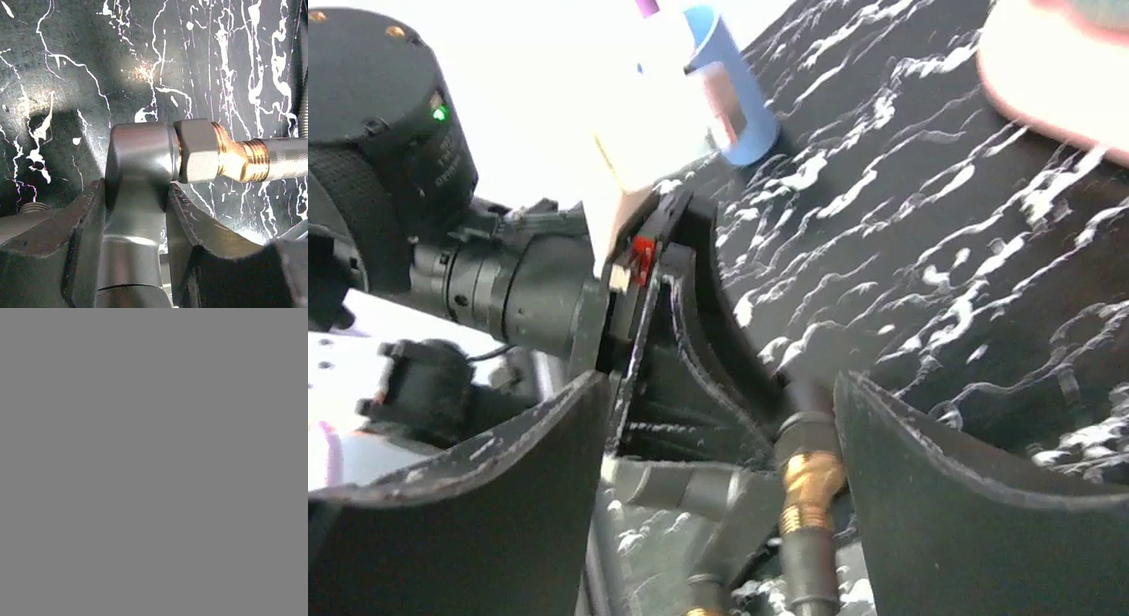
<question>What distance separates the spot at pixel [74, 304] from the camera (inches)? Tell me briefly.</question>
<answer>That's 3.0 inches.</answer>
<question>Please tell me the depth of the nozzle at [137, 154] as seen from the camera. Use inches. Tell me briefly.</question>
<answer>Somewhere near 4.8 inches.</answer>
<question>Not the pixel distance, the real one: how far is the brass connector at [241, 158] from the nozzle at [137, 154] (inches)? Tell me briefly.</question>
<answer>Around 1.9 inches, point to point.</answer>
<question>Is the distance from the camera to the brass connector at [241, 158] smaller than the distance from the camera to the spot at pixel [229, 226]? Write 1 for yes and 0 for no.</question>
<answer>1</answer>
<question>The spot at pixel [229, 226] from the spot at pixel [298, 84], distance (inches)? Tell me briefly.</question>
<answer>Looks like 6.9 inches.</answer>
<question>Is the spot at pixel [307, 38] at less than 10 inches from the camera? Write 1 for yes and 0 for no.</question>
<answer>0</answer>
